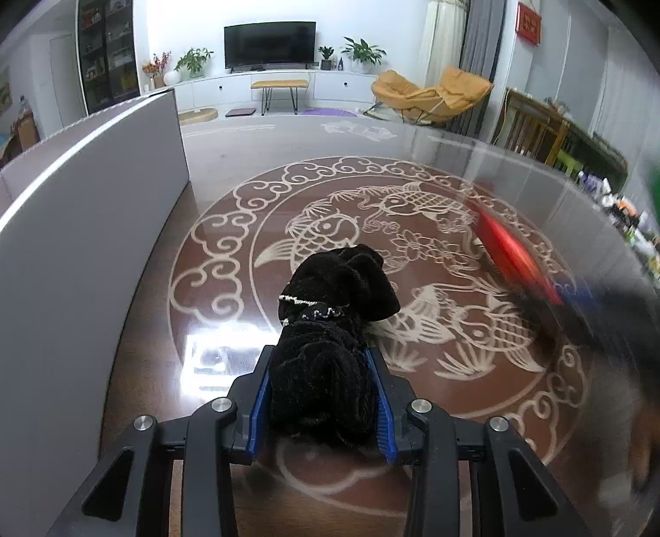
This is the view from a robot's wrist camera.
### So how far away from us is point (329, 270) in this picture? In cm, please. Reply in plain English.
About 12.2 cm.

### Depth reading at point (147, 354)? In cm, please. Reply in plain English.
Roughly 11.6 cm from the viewpoint.

### Check: point (361, 407) nearer than 20 cm to camera? Yes or no?
Yes.

### What is the depth value of point (518, 236)? In cm, please. Reply in plain English.
Approximately 22.6 cm.

### I need to know: is point (521, 133) nearer the camera than point (201, 246) is? Yes or no?
No.

### How far off is point (314, 122) from whoever took this picture? In cm, please. Reply in plain English.
40.4 cm from the camera.

